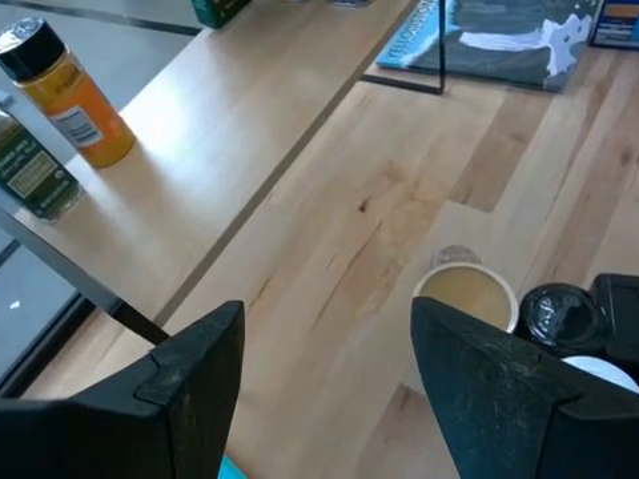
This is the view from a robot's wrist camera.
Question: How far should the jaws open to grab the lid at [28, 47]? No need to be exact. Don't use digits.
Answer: forty-three millimetres

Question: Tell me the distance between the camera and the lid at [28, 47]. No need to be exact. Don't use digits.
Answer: two hundred ninety-one millimetres

